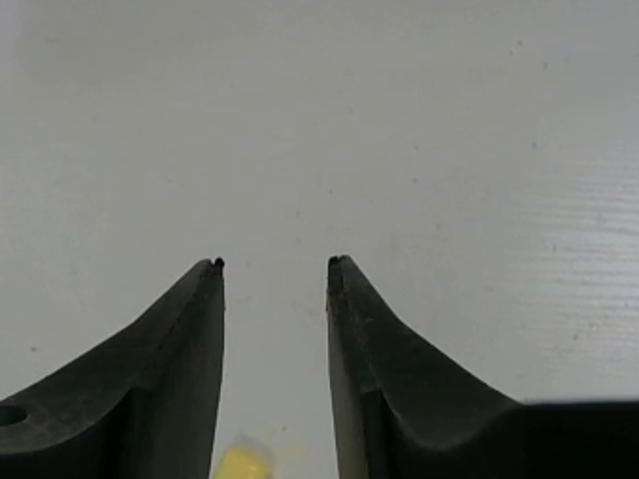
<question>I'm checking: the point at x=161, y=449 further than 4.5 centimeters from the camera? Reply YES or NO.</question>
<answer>YES.</answer>
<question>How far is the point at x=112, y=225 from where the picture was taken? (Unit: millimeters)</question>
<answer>Approximately 439 millimeters.</answer>
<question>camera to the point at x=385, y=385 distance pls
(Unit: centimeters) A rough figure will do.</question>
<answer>Approximately 8 centimeters.</answer>
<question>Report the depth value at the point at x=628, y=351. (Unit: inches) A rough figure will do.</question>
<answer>Approximately 13 inches.</answer>
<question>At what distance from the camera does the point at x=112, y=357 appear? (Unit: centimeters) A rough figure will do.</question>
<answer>Approximately 9 centimeters.</answer>
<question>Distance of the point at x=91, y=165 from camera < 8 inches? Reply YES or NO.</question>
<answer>NO.</answer>
